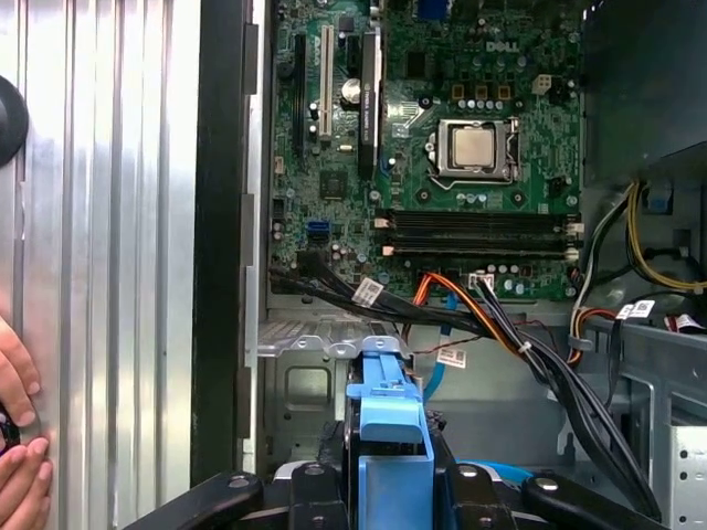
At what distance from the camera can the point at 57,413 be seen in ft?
1.17

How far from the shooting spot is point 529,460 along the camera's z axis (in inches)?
14.32

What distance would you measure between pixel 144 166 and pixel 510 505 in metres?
0.36

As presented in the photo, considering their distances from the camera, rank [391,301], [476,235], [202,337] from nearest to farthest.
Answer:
[202,337]
[391,301]
[476,235]

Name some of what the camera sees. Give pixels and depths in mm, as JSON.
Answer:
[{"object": "blue bracket", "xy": [387, 424], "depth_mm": 125}]

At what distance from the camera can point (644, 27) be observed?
28.6 cm

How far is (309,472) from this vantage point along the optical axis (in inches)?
4.41

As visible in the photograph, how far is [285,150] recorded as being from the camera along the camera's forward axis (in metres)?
0.34

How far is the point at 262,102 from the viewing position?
19.7 centimetres

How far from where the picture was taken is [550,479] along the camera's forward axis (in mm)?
108

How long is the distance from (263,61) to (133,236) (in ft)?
0.74

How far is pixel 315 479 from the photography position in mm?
108

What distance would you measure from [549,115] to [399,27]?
5.47 inches

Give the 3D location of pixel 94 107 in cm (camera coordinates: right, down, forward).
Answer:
(-21.3, -13.6, 35.9)

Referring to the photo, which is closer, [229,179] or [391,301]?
[229,179]

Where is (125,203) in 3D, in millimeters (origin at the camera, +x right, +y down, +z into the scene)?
(-187, -56, 359)

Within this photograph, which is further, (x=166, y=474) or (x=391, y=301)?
(x=166, y=474)

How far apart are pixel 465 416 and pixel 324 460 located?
269 millimetres
